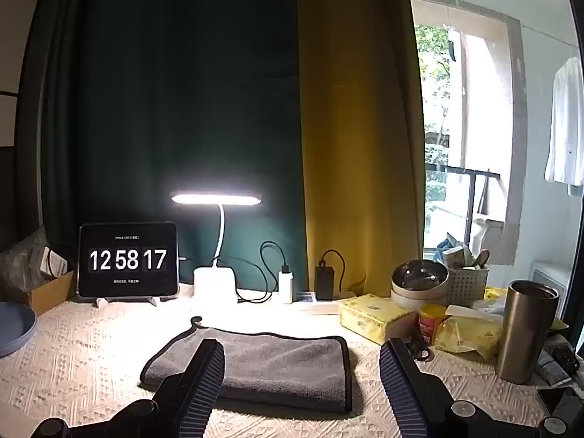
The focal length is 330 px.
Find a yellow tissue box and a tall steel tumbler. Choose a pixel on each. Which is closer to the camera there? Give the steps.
Yellow tissue box: at (370, 316), depth ≈ 57.2 cm
Tall steel tumbler: at (531, 304), depth ≈ 38.3 cm
Depths: 38.3 < 57.2
Answer: tall steel tumbler
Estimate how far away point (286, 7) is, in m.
0.566
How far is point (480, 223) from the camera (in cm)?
221.0
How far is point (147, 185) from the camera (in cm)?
71.1
